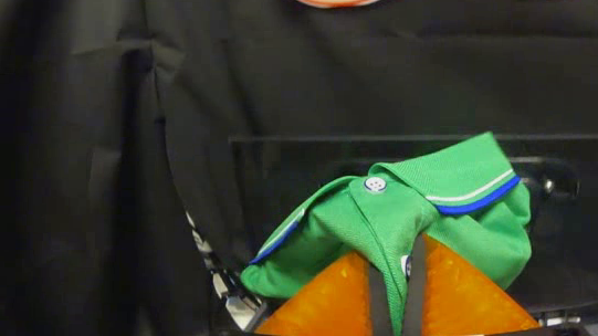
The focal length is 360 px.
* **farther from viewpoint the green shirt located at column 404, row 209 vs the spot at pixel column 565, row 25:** The spot at pixel column 565, row 25.
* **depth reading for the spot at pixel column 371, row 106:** 0.62 metres.
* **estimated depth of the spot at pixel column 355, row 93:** 0.62 metres.
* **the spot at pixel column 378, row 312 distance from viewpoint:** 0.10 metres.
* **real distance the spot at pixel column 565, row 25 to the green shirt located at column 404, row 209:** 0.52 metres.
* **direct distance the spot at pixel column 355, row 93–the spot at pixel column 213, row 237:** 0.56 metres.
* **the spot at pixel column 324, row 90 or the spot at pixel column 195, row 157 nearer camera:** The spot at pixel column 324, row 90.
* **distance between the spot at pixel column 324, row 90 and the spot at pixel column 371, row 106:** 0.10 metres.
